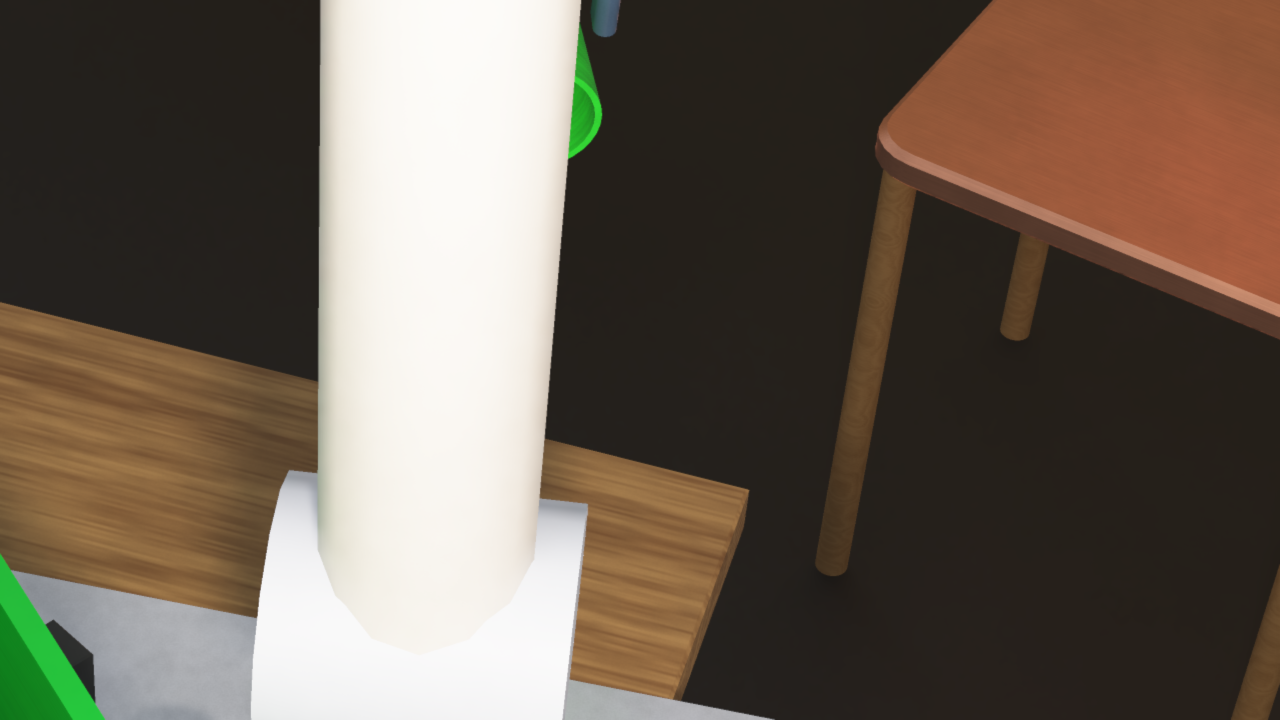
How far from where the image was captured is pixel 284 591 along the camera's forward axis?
115.5 cm

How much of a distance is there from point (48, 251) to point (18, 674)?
1722 millimetres

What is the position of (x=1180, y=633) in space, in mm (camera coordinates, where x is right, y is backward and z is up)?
(462, -2617, -234)

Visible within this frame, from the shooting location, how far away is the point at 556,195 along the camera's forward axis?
1.023 meters

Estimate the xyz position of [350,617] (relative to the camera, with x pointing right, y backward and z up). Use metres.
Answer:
(-0.109, -1.154, -0.097)

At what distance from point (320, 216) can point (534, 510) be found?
0.531 ft

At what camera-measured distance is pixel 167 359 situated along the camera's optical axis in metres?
1.549

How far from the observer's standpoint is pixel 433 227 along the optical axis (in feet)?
3.273

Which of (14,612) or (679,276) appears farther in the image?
(679,276)

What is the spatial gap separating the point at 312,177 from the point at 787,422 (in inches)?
21.73

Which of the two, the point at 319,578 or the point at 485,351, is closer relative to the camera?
the point at 485,351

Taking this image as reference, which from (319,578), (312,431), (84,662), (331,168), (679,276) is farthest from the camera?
(679,276)

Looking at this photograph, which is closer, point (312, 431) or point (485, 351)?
point (485, 351)

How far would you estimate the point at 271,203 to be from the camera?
9.681 ft

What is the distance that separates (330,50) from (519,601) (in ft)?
0.879

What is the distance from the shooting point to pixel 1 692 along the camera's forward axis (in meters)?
1.222

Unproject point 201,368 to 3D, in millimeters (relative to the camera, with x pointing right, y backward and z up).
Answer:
(-221, -1546, -4)

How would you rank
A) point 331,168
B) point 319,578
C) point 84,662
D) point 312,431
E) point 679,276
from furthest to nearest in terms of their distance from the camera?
point 679,276
point 312,431
point 84,662
point 319,578
point 331,168

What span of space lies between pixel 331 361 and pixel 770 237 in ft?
6.307

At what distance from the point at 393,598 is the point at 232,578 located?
0.319m

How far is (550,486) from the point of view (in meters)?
1.503

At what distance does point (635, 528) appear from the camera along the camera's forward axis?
1.486 m

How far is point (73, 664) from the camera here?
4.380 feet
